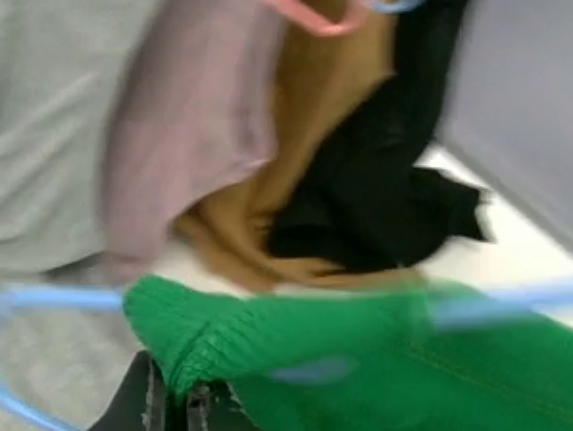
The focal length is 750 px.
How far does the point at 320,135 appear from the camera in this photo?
564 millimetres

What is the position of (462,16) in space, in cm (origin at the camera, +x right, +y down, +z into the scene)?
(12.1, -13.9, 55.9)

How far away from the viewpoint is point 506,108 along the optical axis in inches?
29.79

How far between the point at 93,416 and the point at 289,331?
0.39 meters

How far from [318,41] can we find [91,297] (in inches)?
9.18

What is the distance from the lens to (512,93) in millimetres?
745

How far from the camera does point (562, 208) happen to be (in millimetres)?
748

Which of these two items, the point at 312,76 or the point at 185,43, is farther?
the point at 312,76

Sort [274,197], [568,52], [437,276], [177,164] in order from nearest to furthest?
[177,164], [274,197], [437,276], [568,52]

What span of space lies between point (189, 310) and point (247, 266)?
17.91 inches

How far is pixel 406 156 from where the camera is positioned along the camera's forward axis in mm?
607

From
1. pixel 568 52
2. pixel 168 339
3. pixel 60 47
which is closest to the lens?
pixel 168 339

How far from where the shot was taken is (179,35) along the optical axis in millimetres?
439

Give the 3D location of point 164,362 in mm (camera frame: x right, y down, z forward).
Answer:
(-21, 25, 124)

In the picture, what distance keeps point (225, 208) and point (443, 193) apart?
0.19 metres

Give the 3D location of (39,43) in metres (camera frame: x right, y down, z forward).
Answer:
(-0.147, -0.102, 0.441)

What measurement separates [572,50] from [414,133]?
7.42 inches

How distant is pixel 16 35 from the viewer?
17.66 inches

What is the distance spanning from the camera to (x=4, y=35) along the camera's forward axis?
0.45 m

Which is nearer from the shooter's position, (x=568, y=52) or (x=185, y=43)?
(x=185, y=43)

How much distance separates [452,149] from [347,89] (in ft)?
0.90

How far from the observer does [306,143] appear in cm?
54.9

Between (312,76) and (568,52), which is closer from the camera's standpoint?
(312,76)
